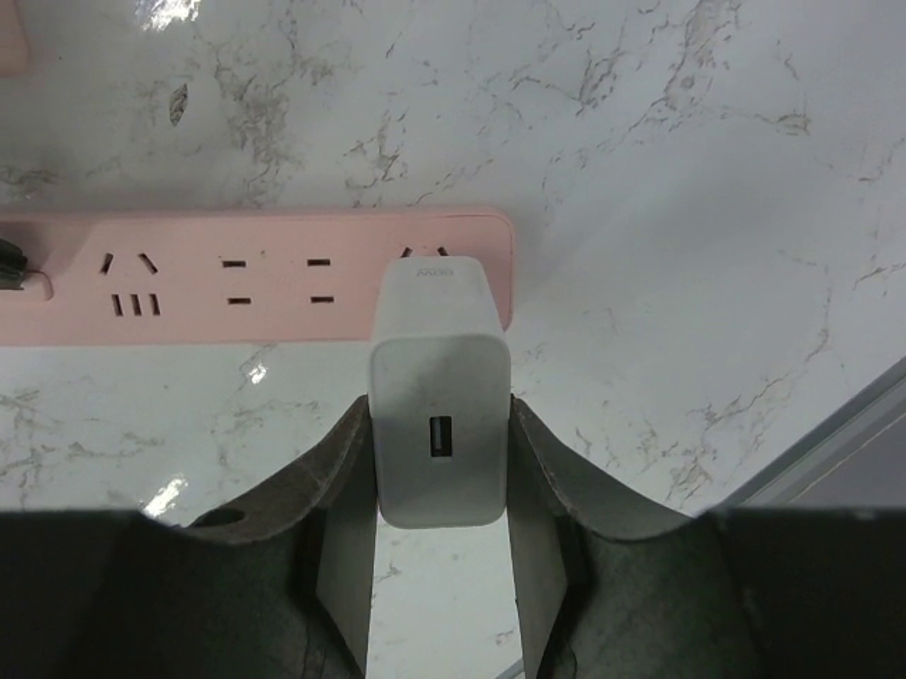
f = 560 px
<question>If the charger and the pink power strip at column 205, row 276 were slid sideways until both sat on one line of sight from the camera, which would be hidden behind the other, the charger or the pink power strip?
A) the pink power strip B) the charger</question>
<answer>A</answer>
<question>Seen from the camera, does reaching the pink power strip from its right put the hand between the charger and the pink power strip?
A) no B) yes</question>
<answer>B</answer>
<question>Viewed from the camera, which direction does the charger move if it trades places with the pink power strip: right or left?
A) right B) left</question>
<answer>B</answer>
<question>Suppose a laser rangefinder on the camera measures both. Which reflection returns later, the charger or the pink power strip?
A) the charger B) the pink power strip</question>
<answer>B</answer>
